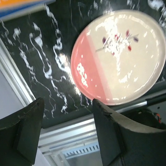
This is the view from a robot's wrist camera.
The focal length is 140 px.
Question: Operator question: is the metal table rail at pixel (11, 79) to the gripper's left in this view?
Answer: yes

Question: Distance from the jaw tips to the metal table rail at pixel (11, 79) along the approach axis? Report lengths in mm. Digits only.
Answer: 139

